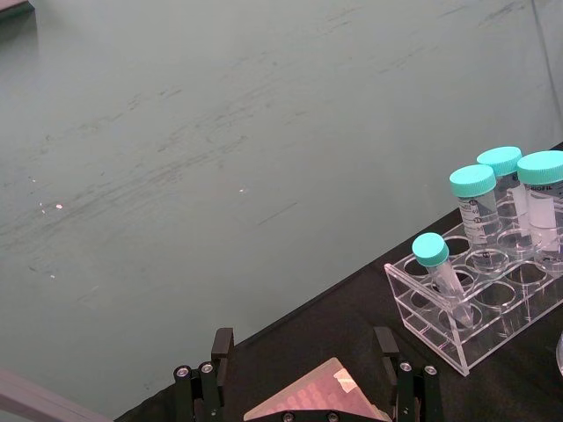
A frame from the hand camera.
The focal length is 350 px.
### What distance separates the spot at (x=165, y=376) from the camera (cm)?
76.9 cm

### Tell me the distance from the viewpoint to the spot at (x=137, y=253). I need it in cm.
69.4 cm

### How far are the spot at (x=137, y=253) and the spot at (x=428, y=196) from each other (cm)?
73.0 cm

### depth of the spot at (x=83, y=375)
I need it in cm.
70.5 cm

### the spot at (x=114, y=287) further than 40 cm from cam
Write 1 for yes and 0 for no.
1

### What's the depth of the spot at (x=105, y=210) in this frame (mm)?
659 mm

